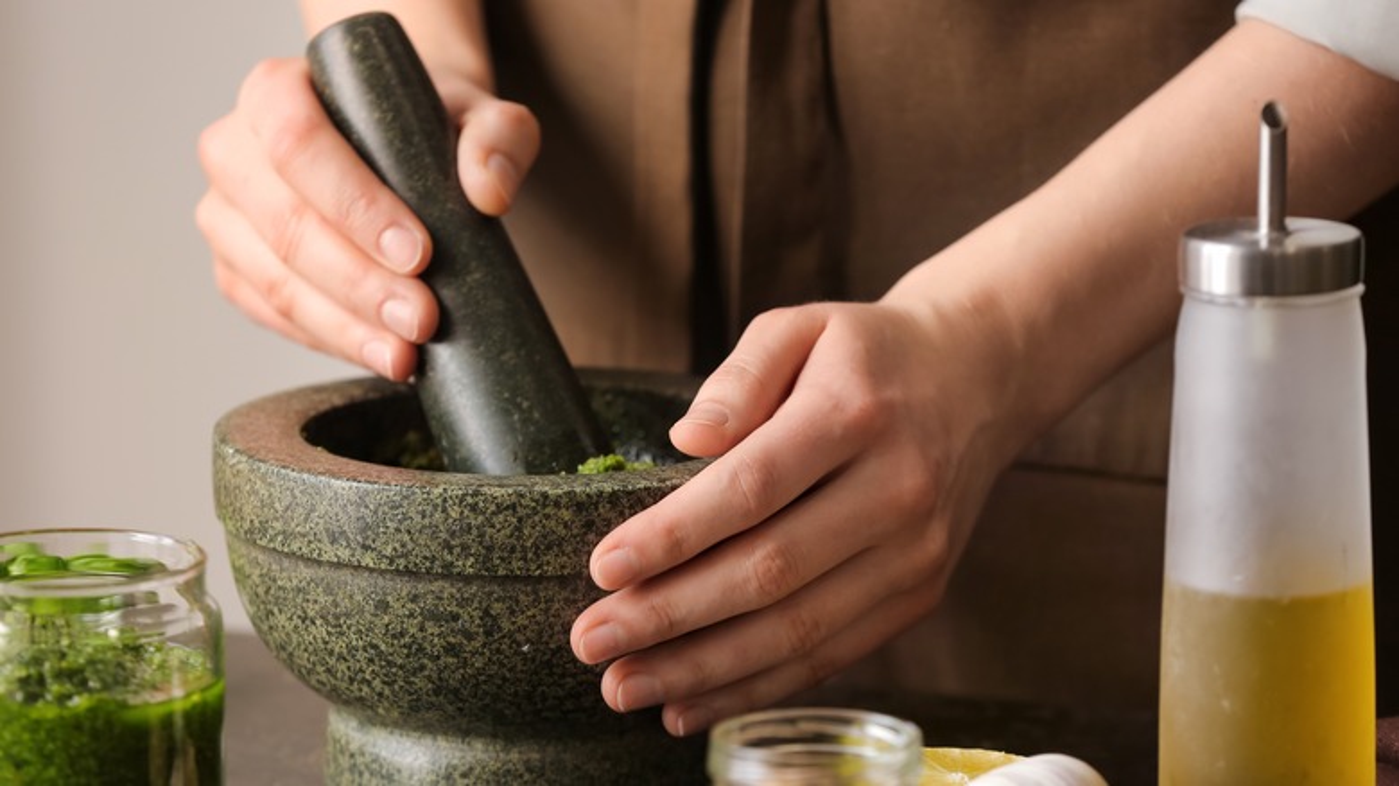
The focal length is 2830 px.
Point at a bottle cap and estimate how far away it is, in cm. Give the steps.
Location: (1270, 239)
Edges: (1181, 282), (1349, 225)
Apparent size = √((1349 - 1181)² + (282 - 225)²) = 177 px
Real size ≈ 5.0 cm
Depth = focal length · real size / apparent size = 2830 · 5.0 / 177 = 79.9 cm
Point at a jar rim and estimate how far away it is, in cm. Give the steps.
Location: (813, 742)
Edges: (711, 743), (921, 740)
Apparent size = √((921 - 711)² + (743 - 740)²) = 210 px
Real size ≈ 5.8 cm
Depth = focal length · real size / apparent size = 2830 · 5.8 / 210 = 78.2 cm
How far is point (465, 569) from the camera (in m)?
0.953
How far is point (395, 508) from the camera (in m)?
0.954
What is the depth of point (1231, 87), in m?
1.065
